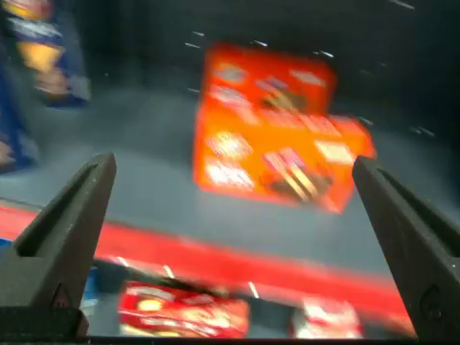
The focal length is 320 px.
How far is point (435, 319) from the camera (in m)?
0.077
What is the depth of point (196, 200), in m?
0.367
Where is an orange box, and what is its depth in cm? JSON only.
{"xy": [278, 149], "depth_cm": 32.8}
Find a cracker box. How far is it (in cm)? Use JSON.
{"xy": [163, 311], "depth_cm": 55.7}
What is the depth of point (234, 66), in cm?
45.8
